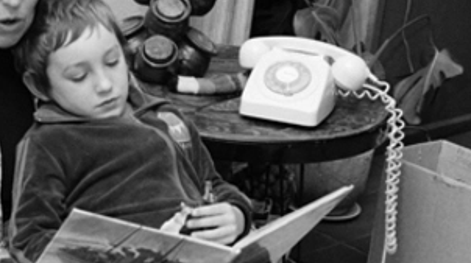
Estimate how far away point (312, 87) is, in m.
2.49
